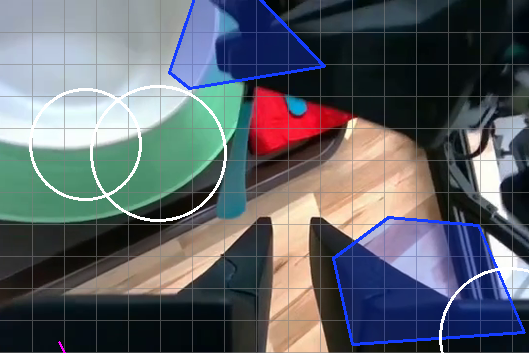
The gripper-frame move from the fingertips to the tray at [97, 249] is 12.7 cm to the left, 6.5 cm down and 9.2 cm forward.
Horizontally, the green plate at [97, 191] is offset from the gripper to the left.
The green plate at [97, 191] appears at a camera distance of 20.5 cm.
